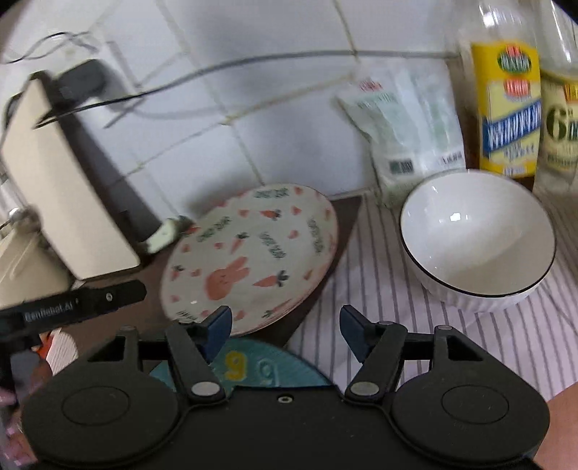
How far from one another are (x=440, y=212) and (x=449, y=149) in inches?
2.96

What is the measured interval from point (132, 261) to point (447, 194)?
415mm

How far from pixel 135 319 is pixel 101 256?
0.158 meters

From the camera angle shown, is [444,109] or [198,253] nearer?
[444,109]

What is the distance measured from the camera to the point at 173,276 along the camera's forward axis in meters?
0.286

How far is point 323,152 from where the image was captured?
28.4cm

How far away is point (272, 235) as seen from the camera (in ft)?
0.977

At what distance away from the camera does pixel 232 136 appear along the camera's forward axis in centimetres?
27.9

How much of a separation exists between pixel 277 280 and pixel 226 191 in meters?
0.153

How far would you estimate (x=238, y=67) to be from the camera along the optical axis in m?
0.216

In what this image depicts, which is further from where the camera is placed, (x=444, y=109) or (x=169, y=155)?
(x=169, y=155)

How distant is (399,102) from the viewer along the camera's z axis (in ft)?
0.656

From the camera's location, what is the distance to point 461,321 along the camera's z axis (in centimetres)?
16.6

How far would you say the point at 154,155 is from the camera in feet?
0.992

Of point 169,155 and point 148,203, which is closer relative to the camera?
point 169,155

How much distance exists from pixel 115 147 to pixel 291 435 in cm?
38.3

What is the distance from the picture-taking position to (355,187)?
1.022ft

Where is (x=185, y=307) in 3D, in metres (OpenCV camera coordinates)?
(-0.101, 0.058, 0.256)

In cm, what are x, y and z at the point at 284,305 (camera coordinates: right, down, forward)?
(0.0, 4.7, 22.3)

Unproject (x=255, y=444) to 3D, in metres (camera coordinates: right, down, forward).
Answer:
(-0.006, 0.037, 0.041)

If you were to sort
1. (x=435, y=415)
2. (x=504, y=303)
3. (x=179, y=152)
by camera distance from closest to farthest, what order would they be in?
(x=435, y=415)
(x=504, y=303)
(x=179, y=152)

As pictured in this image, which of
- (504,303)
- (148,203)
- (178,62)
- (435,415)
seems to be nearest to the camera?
(435,415)

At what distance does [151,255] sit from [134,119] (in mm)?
205
